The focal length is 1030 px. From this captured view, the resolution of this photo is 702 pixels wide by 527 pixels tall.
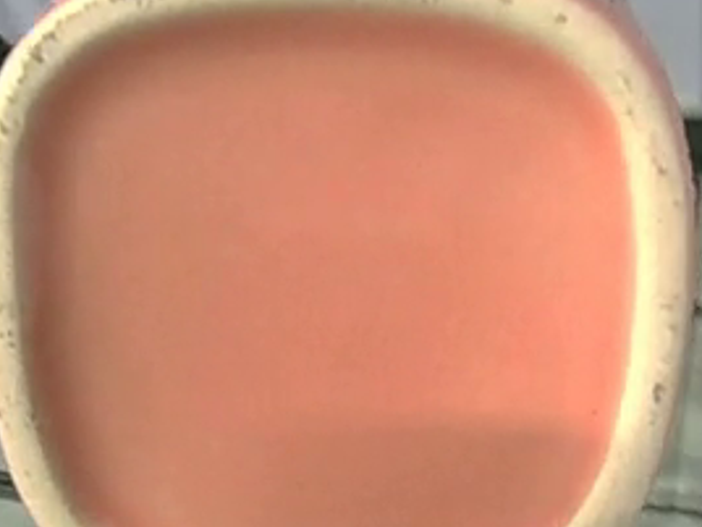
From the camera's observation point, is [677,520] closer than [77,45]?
No

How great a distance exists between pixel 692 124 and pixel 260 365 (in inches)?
15.32

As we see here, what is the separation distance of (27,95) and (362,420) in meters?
0.035

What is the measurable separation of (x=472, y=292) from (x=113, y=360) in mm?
29

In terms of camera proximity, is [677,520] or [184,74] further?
[677,520]

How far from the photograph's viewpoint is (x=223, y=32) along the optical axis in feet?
0.249

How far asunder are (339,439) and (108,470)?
1.9cm

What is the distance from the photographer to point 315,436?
0.081m

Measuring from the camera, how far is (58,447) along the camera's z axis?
83 millimetres

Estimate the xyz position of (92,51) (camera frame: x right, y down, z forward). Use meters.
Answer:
(-0.018, -0.015, 0.076)

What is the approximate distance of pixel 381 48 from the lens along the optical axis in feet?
0.248

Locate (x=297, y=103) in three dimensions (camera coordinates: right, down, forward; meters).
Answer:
(-0.004, -0.011, 0.077)

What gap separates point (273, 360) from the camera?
8.0 centimetres

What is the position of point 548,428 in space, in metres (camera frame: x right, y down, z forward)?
(0.016, 0.013, 0.080)

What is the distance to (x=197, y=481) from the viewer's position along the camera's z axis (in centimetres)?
8.3

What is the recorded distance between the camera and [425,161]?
0.077 meters

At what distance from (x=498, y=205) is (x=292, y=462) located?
0.026 meters

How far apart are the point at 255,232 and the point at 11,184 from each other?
1.8cm

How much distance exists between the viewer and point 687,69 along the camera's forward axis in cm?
47.4

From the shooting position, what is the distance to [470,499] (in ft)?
0.267
